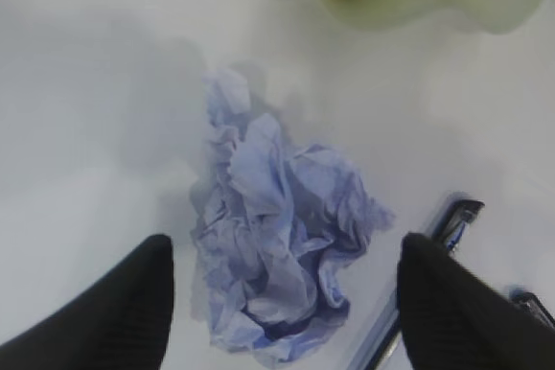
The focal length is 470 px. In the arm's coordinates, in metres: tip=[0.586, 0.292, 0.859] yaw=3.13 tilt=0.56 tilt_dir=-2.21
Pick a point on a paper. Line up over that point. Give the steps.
Paper: pixel (283, 256)
Spot straight below the gripper: (221, 234)
Offset right in the image ≈ 0.011 m
Offset up in the image ≈ -0.002 m
Image right, in the arm's axes = (cos(yaw), sin(yaw)) = (cos(3.13), sin(3.13)) = (-1.000, 0.012)
Image up, in the arm's axes = (-sin(yaw), cos(yaw)) = (-0.012, -1.000)
Move = offset right × image right + offset up × image up = 0.011 × (-1.000, 0.012) + (-0.002) × (-0.012, -1.000) = (-0.011, 0.002) m
Goal = tip + move = (0.586, 0.292) + (-0.011, 0.002) = (0.575, 0.294) m
Length of the move = √((-0.011)² + 0.002²) = 0.011 m
Lined up already (within 0.02 m)? 0.011 < 0.02, so yes
